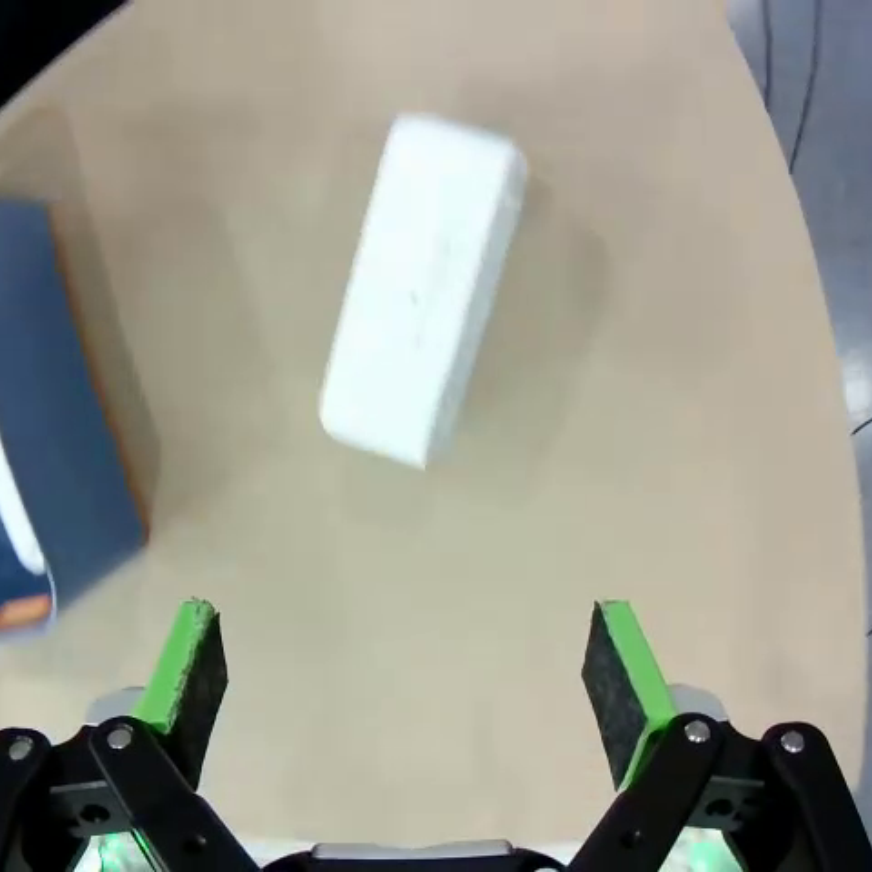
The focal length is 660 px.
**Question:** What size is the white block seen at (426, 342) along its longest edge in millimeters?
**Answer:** 135

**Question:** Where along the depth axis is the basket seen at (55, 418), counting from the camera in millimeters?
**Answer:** 362

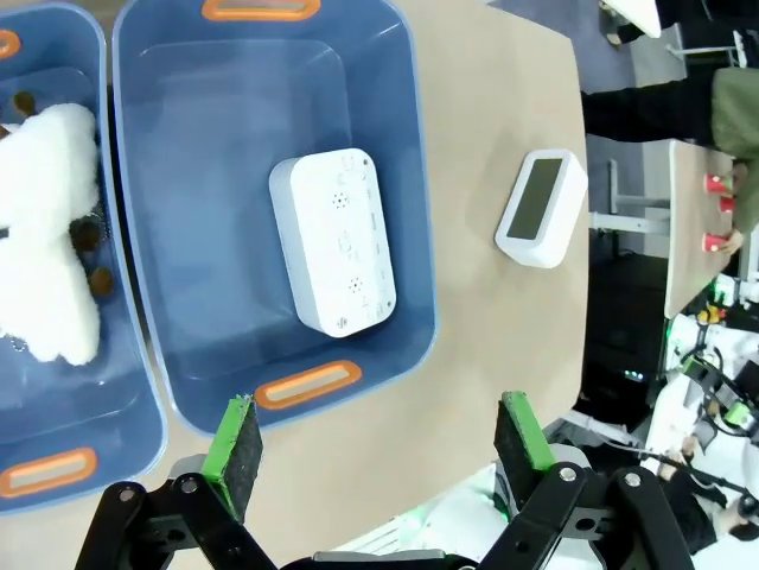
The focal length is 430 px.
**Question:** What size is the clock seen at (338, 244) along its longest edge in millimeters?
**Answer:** 137

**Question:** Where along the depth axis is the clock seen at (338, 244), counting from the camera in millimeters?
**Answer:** 311

